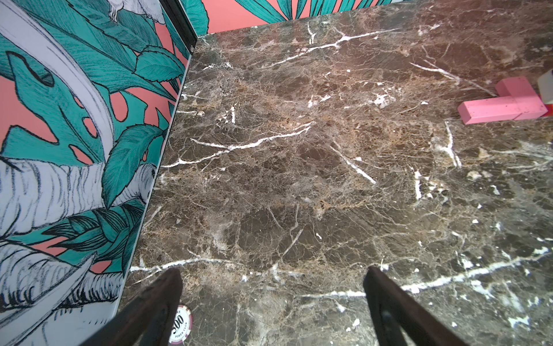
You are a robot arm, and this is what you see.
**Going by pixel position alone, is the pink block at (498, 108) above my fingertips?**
Yes.

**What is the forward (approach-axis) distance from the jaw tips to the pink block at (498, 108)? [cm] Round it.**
22 cm more.

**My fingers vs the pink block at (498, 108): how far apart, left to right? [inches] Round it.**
I'd say 13 in to the right.

